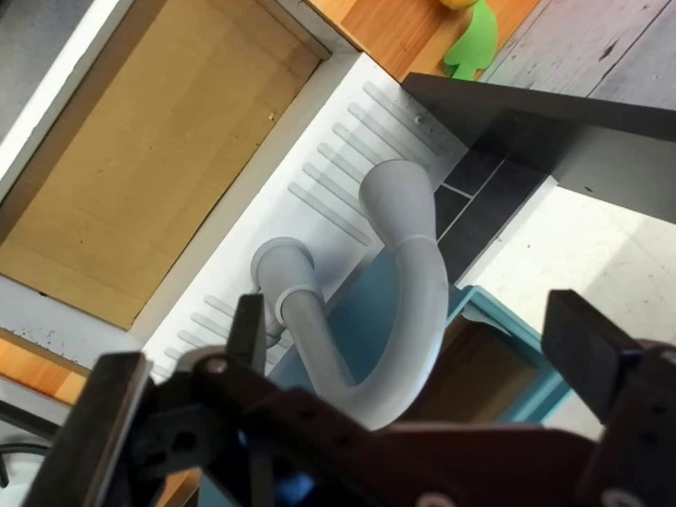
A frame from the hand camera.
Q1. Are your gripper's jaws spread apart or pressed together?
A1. They are spread apart.

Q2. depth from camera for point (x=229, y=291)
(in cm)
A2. 40.6 cm

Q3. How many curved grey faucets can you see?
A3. I can see one curved grey faucet.

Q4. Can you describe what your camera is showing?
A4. My dark gripper is above what looks like a toy kitchen, with a curved grey faucet on a white ridged surface, a teal basin, wood-look counters and a green leaf-shaped piece near the top.

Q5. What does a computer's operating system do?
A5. It manages the computer's hardware and lets other programs run on it.

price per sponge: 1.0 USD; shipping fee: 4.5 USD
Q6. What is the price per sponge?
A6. 1.0 USD

